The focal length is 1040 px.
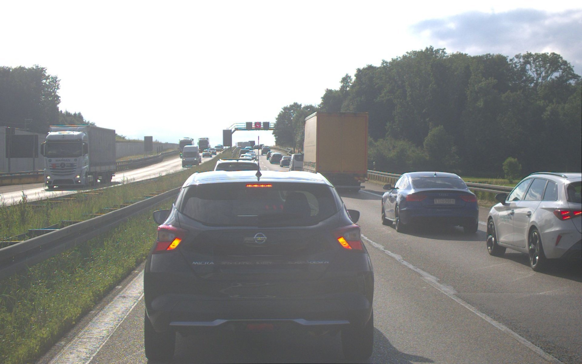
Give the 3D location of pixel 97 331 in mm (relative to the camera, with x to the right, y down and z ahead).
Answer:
(-1751, 1386, 9493)

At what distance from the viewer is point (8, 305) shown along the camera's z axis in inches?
354

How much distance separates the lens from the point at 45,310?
939 cm

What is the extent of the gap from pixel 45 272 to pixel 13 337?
3.63m

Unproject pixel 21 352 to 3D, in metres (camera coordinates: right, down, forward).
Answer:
(-2.08, 1.34, 8.10)

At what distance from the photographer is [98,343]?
8835 mm

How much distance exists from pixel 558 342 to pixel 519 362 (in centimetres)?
103

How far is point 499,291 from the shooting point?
41.7 ft

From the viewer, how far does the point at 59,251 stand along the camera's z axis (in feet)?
39.0

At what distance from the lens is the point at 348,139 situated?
50.9 metres

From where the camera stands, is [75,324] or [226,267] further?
[75,324]

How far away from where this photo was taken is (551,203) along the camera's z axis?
15.1 meters

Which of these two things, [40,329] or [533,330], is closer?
[40,329]

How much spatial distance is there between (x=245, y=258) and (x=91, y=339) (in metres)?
2.28

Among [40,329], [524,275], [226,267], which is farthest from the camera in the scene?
[524,275]

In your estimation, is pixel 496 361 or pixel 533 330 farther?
pixel 533 330

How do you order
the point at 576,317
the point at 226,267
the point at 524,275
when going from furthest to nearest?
the point at 524,275, the point at 576,317, the point at 226,267

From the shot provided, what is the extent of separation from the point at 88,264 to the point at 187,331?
18.6ft

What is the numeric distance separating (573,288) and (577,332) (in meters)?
3.77

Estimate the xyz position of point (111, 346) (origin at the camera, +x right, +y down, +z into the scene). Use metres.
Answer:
(-1.48, 1.39, 8.64)

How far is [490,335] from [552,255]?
5636 mm

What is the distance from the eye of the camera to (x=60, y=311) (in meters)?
9.60

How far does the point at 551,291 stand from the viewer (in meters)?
12.8
